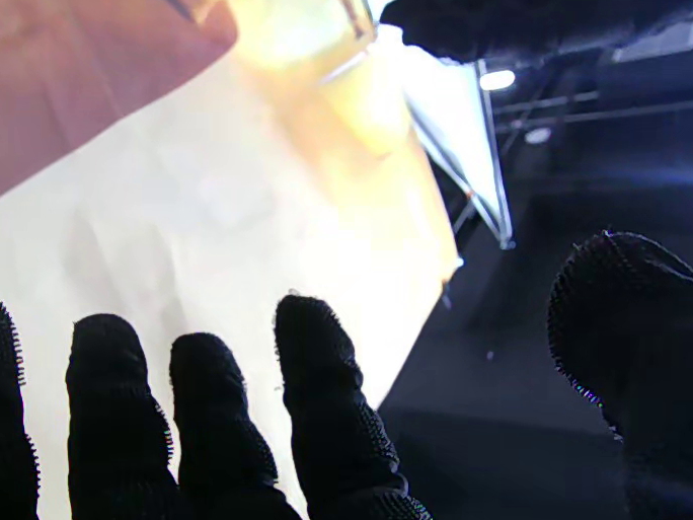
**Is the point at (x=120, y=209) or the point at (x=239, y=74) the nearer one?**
The point at (x=120, y=209)

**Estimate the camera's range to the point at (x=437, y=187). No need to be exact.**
59 inches

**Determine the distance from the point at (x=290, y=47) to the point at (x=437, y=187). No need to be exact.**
23 inches

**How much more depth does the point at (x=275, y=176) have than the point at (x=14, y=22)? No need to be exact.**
14 inches

